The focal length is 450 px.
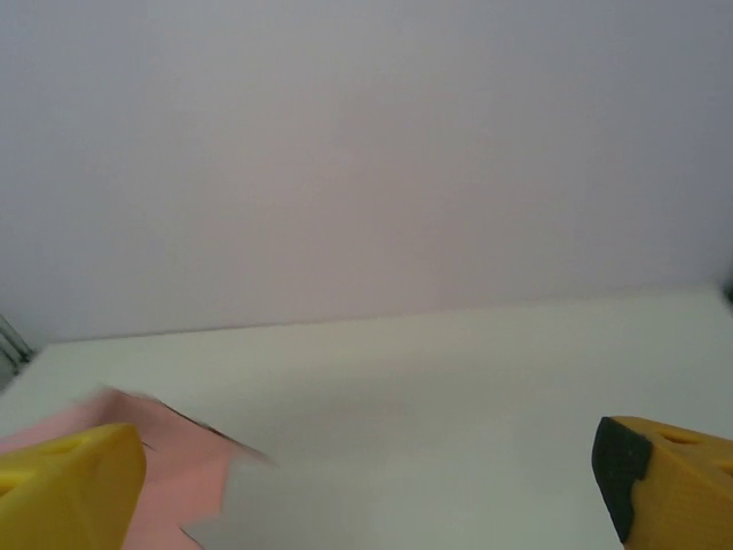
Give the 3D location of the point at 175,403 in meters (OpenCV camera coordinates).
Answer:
(-0.263, 0.176, 0.606)

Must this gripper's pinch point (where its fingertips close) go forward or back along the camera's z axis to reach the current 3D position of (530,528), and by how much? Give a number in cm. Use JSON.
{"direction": "forward", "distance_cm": 30.8}

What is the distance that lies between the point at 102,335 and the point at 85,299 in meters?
0.085

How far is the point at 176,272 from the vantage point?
25.51 inches

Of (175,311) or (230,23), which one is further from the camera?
(175,311)

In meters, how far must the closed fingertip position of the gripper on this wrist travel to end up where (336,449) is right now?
0.442

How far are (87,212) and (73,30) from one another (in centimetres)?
22.5

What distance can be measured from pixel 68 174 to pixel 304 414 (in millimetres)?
419

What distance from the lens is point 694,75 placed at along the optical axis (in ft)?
1.534

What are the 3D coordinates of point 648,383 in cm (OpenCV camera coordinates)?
(31.8, 12.4, 50.3)

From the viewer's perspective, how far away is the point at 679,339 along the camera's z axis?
546 mm

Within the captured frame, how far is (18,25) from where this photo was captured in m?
0.457

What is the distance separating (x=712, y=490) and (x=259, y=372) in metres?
0.606

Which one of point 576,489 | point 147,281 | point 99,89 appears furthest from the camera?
point 147,281

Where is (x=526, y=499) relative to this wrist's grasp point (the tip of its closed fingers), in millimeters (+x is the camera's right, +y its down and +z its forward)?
(150, 179, 330)

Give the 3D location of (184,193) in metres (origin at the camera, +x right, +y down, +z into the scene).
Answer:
(-0.233, -0.103, 0.566)

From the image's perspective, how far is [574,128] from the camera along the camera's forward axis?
0.509 meters

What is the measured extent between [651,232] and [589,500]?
351 millimetres

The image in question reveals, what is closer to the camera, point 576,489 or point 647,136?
point 576,489

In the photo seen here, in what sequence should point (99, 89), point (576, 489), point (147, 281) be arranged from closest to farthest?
point (576, 489), point (99, 89), point (147, 281)

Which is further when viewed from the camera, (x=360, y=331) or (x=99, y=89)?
(x=360, y=331)

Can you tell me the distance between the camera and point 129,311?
2.292 feet

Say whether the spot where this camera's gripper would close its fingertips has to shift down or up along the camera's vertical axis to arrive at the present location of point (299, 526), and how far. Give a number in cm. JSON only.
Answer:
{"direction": "down", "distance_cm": 21.5}

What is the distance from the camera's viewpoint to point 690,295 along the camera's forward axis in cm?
60.4

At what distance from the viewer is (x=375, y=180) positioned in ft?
1.836

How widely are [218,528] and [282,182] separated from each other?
1.290ft

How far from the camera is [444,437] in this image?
0.493 metres
